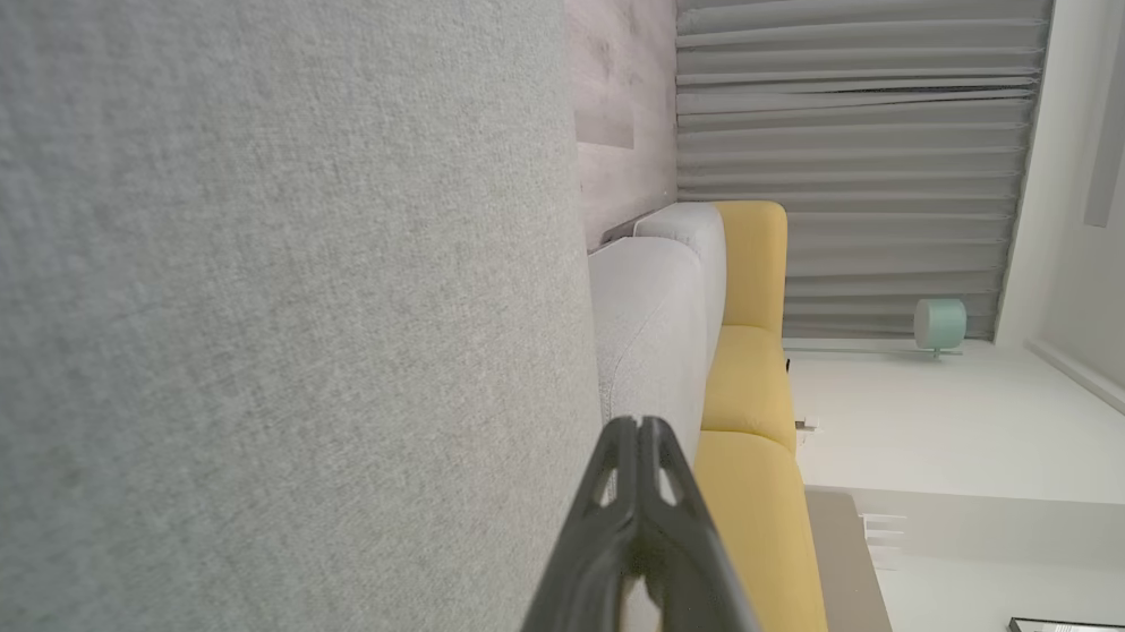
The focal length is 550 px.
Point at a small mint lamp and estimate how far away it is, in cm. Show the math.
Position in the image: (939, 325)
Edge pixels: (940, 299), (940, 356)
Apparent size = 356 - 299 = 57 px
True size: about 32.2 cm
Depth = focal length * true size / apparent size = 550 * 32.2 / 57 = 310.7 cm
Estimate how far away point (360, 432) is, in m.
0.148
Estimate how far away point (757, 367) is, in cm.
229.7
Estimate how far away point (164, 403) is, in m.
0.099
